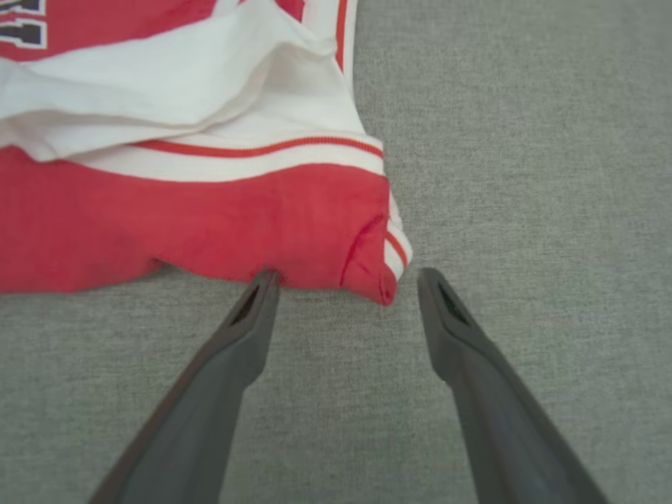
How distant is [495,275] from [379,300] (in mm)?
52

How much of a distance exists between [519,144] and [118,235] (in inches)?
6.21

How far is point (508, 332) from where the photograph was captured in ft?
0.42

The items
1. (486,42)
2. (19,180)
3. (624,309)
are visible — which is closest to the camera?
(19,180)

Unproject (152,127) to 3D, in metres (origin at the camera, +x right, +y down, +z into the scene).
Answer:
(-0.059, -0.040, 0.110)

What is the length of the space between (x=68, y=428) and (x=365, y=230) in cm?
11.6

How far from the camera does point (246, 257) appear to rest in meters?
0.11

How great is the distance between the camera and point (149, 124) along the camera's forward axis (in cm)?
10.9

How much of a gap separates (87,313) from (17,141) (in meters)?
0.06

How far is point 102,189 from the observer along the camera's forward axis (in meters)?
0.11

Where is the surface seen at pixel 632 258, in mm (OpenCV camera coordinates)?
(123, 3, 141)

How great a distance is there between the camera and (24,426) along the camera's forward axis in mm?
107

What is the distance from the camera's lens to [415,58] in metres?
0.15

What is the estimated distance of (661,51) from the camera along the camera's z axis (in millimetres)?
172

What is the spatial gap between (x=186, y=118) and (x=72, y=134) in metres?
0.04

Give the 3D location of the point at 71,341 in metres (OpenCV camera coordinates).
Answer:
(-0.089, 0.030, 0.113)

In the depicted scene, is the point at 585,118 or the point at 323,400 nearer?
the point at 323,400

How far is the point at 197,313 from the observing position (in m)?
0.12

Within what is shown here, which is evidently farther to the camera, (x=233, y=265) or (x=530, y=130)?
(x=530, y=130)

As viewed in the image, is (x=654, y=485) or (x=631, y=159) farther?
(x=631, y=159)

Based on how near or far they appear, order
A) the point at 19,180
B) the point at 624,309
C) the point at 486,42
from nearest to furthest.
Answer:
the point at 19,180 → the point at 624,309 → the point at 486,42

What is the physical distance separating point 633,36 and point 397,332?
0.653ft

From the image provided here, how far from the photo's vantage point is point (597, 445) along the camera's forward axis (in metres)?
0.12
